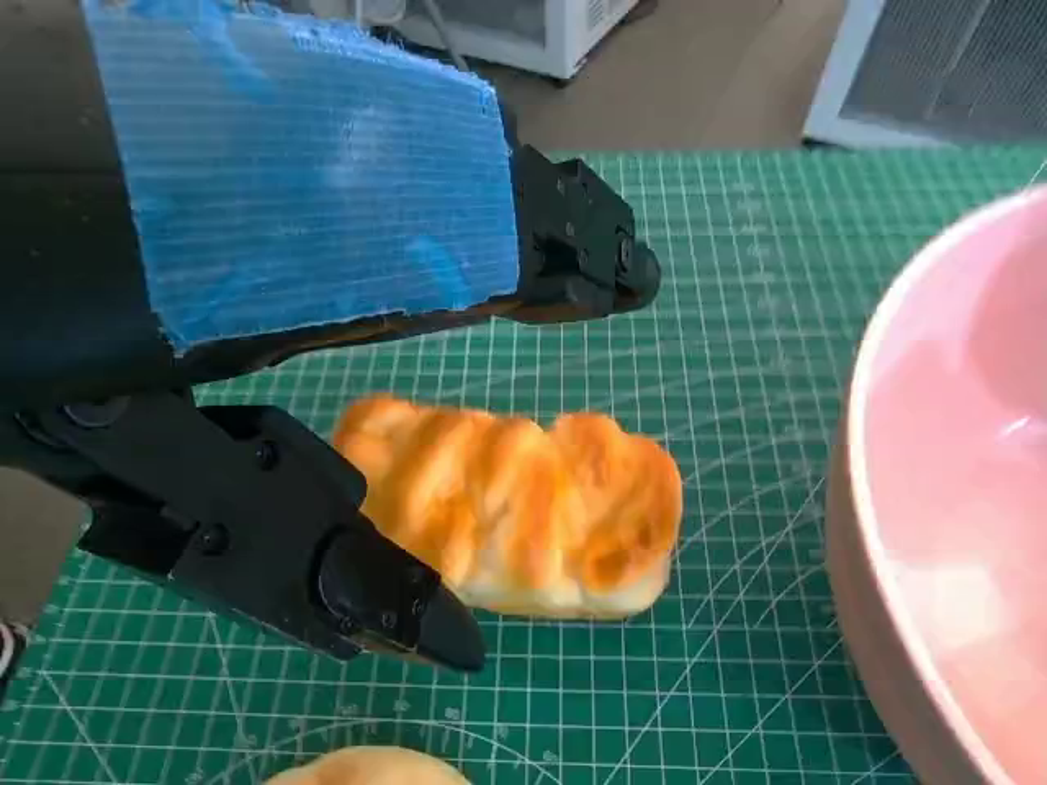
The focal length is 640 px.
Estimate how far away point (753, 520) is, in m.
0.221
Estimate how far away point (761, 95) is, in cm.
131.2
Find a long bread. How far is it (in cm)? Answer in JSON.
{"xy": [514, 511], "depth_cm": 18.3}
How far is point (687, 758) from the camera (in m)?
0.183
